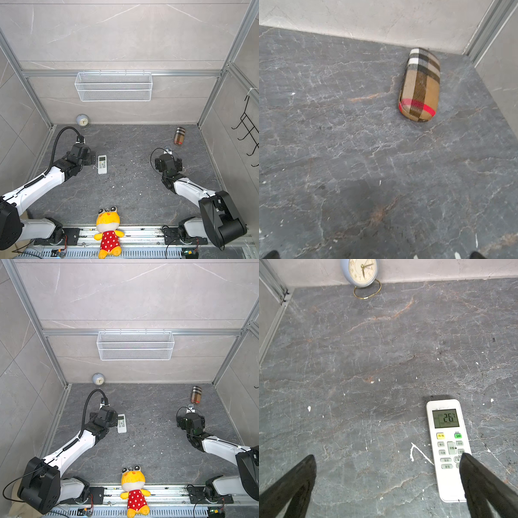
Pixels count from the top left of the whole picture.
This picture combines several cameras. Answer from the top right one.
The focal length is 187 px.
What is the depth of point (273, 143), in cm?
23.0
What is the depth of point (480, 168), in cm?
27.8
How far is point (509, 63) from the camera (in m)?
0.405
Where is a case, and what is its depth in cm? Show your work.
Location: (420, 84)
Edge pixels: (402, 81), (439, 87)
Span in pixels = sqrt((439 - 402)**2 + (87 - 81)**2) = 37 px
Physical span ~ 6.3 cm
Depth = focal length * physical span / span in pixels = 187 * 6.3 / 37 = 31.8 cm
